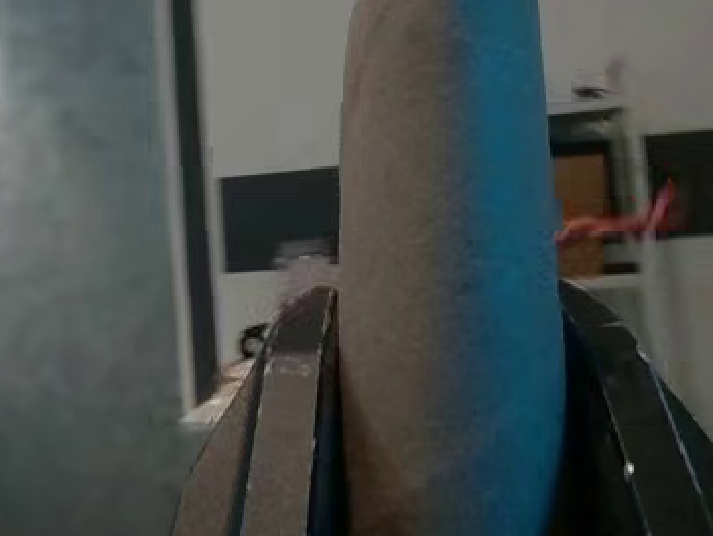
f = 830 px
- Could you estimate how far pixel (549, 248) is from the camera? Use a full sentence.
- In this image, the depth of pixel (549, 248) is roughly 82 millimeters.
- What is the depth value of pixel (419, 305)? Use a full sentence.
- The camera's distance to pixel (419, 305) comes out to 75 millimeters.
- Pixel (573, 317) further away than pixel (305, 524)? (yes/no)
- yes
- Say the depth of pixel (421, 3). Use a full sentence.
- Looking through the camera, pixel (421, 3) is about 85 millimeters away.
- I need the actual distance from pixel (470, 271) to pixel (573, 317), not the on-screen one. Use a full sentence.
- Measured point to point, pixel (470, 271) and pixel (573, 317) are 16 millimeters apart.
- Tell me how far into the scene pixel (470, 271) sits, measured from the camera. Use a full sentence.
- From where the picture was taken, pixel (470, 271) is about 75 millimeters away.
